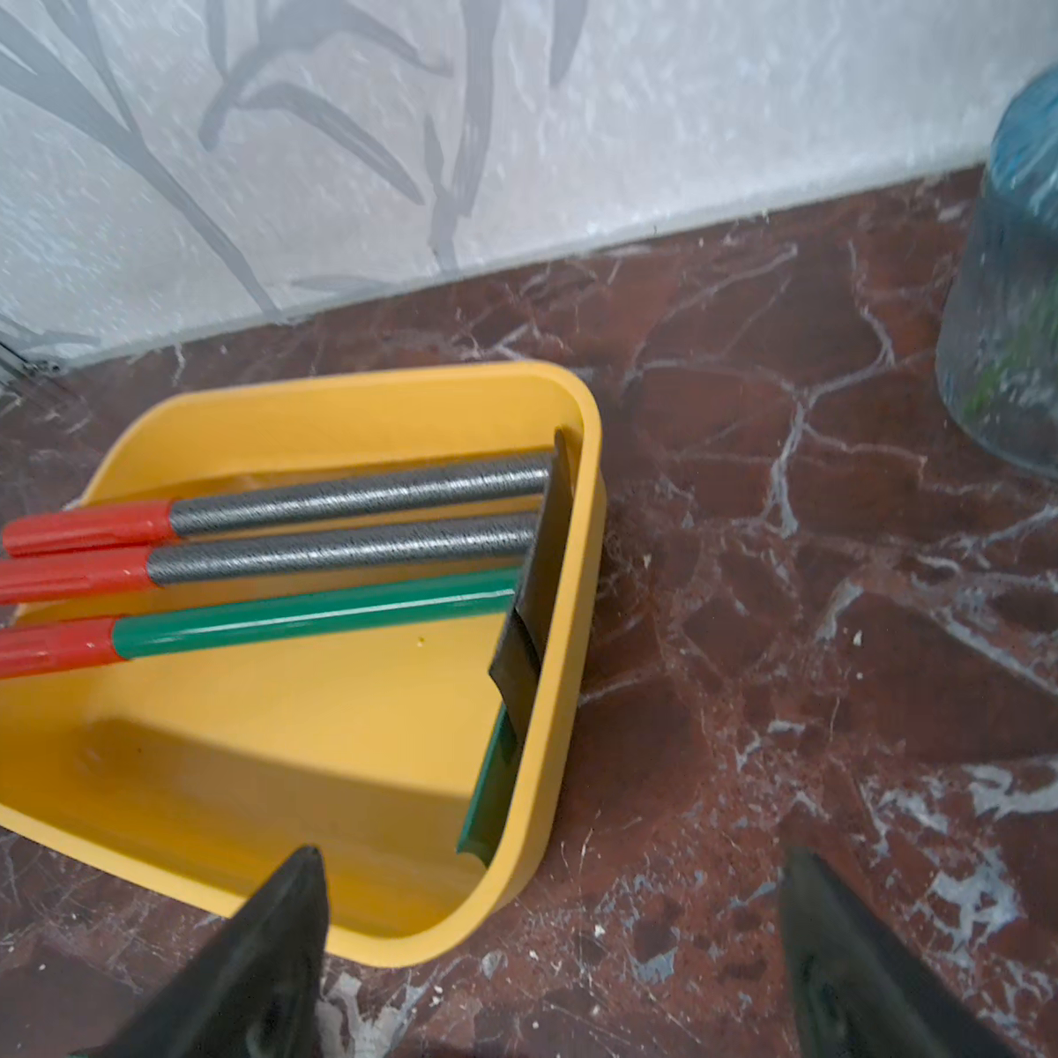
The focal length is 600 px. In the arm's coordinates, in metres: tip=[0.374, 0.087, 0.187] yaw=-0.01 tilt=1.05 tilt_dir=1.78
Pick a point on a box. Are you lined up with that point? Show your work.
Box: at (23, 805)
Going straight down, the gripper lands at: (705, 905)
Gap right in the picture: about -0.331 m
Gap up in the picture: about 0.038 m
Picture right, in the arm's axes = (cos(yaw), sin(yaw)) = (cos(-0.01), sin(-0.01)) = (1.000, -0.010)
Picture up, in the arm's axes = (-sin(yaw), cos(yaw)) = (0.010, 1.000)
Move = gap right * picture right + gap up * picture up = -0.331 * (1.000, -0.010) + 0.038 * (0.010, 1.000) = (-0.331, 0.041) m
New position = tip + move = (0.374, 0.087) + (-0.331, 0.041) = (0.043, 0.128) m
Distance to move = sqrt((-0.331)^2 + 0.041^2) = 0.334 m
Lined up (within 0.02 m)? 0.334 >= 0.02, so no
